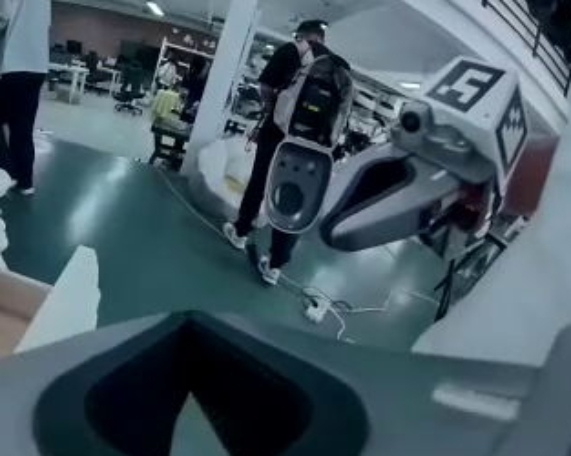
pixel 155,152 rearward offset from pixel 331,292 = 73 cm.
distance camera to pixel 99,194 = 184 cm.
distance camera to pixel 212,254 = 195 cm.
